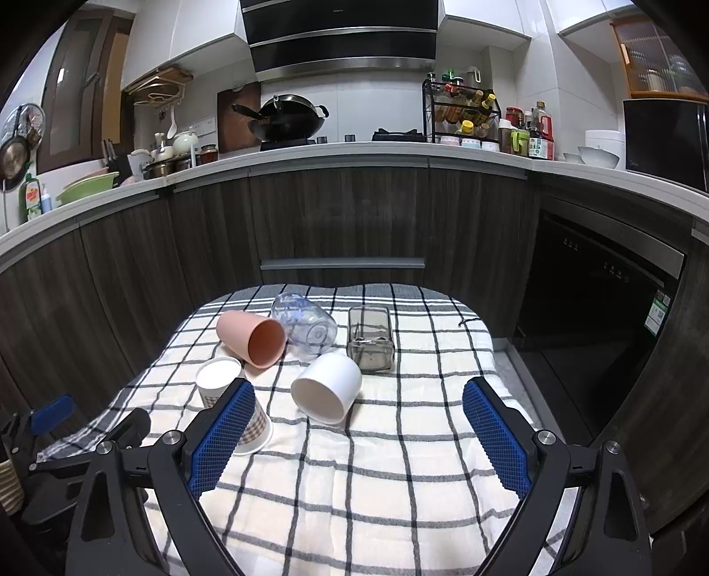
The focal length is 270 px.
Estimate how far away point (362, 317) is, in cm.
48.4
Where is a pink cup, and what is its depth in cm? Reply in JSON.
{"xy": [266, 344], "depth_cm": 39.3}
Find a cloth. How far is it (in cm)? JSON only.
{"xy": [397, 488], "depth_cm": 21.4}
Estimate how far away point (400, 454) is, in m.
0.25
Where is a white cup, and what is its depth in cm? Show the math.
Location: (326, 388)
Edge pixels: (308, 366), (349, 408)
Apparent size = sqrt((349 - 308)**2 + (408 - 366)**2) = 59 px
Actual size ~ 6.2 cm
Distance from the camera = focal length * actual size / apparent size = 270 * 6.2 / 59 = 28.4 cm
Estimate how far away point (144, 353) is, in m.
0.73
